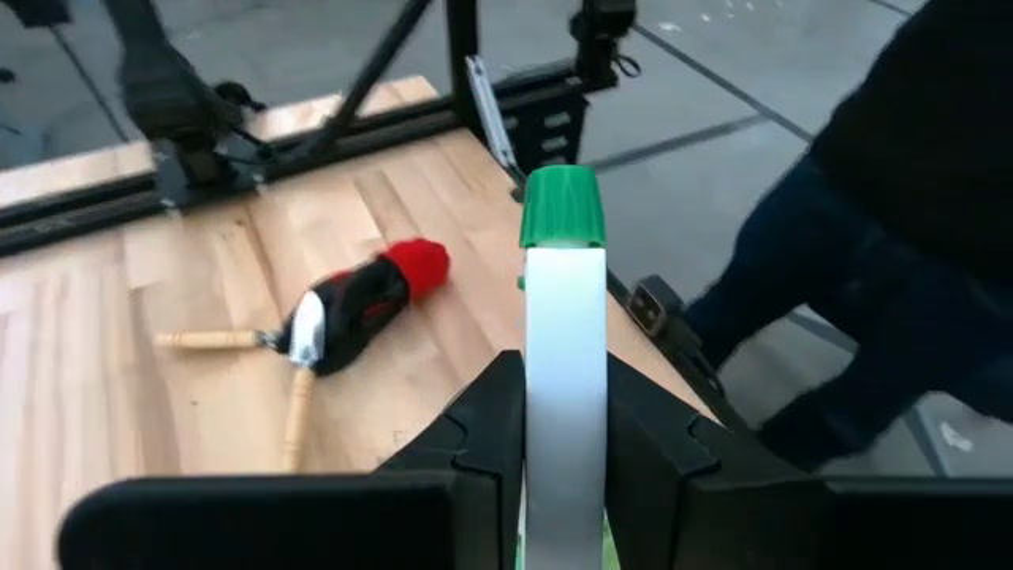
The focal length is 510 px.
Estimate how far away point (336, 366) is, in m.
0.493
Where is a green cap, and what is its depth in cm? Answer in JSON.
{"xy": [564, 216], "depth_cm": 8.7}
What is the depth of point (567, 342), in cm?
8.6
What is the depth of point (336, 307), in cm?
47.1
